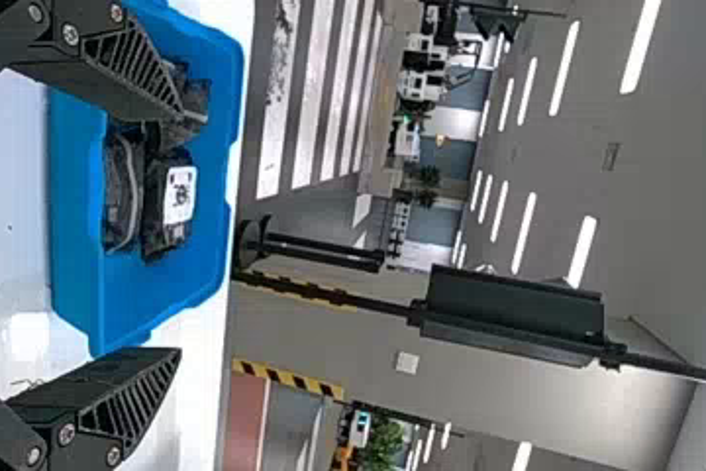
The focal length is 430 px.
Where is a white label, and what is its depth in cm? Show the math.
Location: (181, 179)
Opposite edges: (178, 221), (182, 167)
Span in the image = √((182 - 178)² + (221 - 167)²) = 54 px
Real span ≈ 6.5 cm
Depth = focal length × real span / span in the image = 430 × 6.5 / 54 = 51.8 cm
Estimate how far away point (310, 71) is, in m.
3.416
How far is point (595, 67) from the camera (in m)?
4.949
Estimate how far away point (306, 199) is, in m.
4.127
